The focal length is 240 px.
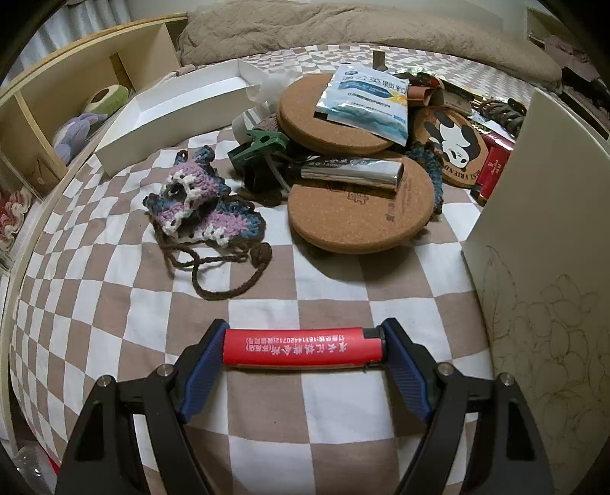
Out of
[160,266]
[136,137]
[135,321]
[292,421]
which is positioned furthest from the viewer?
[136,137]

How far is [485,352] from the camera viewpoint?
9.7 centimetres

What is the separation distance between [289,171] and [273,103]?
0.09 meters

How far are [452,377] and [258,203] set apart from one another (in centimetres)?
16.7

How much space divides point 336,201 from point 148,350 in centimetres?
14.9

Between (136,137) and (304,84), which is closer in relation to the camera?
(304,84)

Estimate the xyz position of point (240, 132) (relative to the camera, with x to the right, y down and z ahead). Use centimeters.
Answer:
(-5.8, -12.1, 19.1)

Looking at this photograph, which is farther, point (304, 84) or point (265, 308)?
point (304, 84)

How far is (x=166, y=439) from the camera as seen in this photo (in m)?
0.04

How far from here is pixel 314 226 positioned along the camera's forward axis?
5.33 inches

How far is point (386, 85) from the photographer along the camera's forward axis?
147 mm

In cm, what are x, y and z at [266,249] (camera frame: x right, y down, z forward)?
(-2.2, -0.7, 14.5)

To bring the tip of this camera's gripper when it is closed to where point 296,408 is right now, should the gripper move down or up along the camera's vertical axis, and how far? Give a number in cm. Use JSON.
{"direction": "down", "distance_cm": 3.5}

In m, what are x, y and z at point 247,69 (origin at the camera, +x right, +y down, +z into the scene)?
(-0.117, -0.403, 0.360)

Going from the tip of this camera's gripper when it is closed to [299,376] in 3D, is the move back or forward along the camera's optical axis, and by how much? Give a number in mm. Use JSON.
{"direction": "back", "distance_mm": 26}

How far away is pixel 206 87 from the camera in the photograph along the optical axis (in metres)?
0.40

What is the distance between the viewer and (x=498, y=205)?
8.8 cm

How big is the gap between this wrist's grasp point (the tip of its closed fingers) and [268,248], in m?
0.05

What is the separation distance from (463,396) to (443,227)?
0.429 feet

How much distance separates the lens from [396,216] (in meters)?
0.12

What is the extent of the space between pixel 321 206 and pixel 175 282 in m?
0.11

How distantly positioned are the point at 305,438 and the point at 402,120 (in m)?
0.20

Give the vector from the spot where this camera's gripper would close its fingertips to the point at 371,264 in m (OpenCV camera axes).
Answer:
(0.042, -0.033, 0.008)

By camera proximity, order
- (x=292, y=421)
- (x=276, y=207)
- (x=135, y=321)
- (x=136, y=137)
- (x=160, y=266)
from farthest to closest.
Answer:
(x=136, y=137) → (x=276, y=207) → (x=160, y=266) → (x=135, y=321) → (x=292, y=421)

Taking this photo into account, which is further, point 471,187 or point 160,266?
point 471,187

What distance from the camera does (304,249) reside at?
0.485 ft

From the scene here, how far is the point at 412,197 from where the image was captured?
125mm
